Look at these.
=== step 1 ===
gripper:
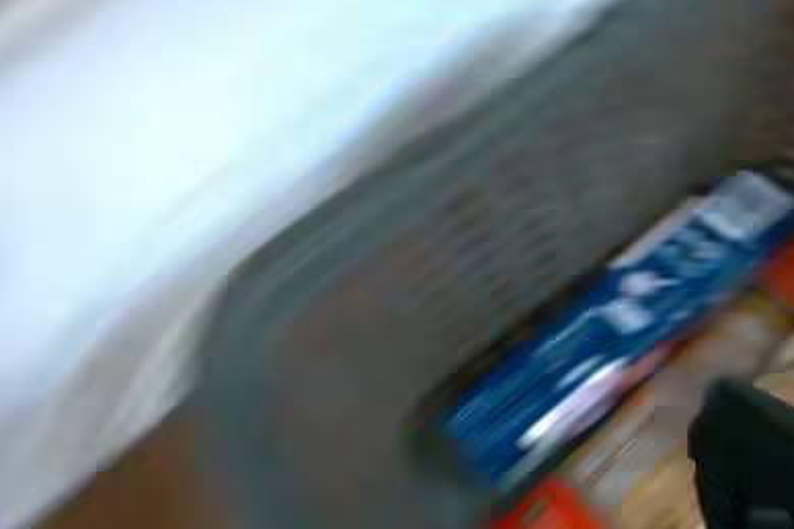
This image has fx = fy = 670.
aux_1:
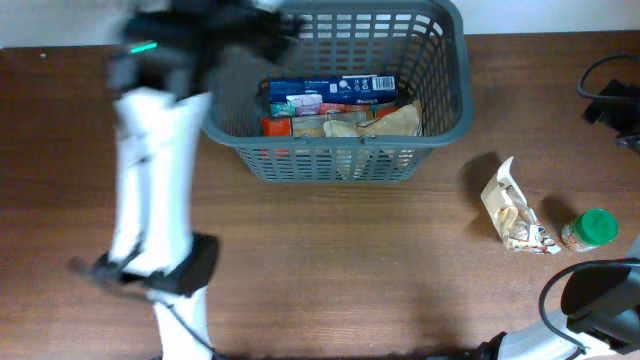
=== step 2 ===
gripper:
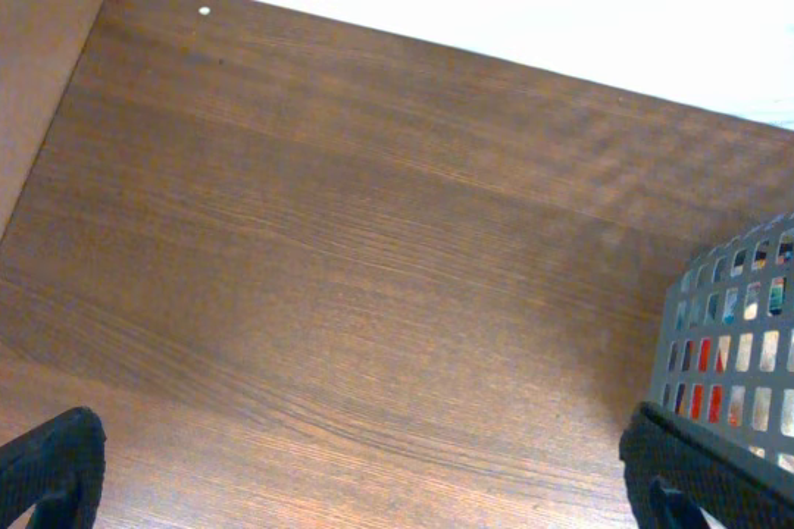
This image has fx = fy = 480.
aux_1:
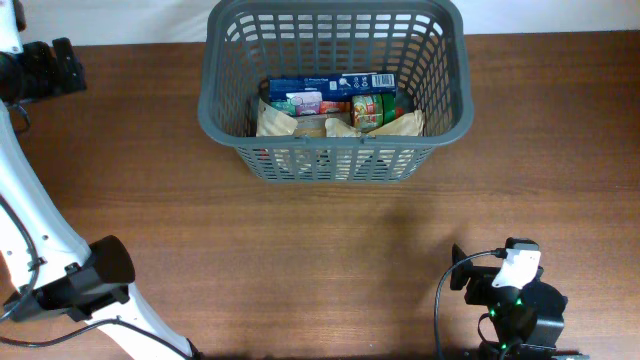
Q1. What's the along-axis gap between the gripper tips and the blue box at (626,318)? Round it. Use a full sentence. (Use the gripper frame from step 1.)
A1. The forward offset of the blue box at (626,318) from the gripper's fingertips along the tool axis is 27 centimeters.

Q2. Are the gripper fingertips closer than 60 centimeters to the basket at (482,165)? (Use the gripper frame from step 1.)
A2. Yes

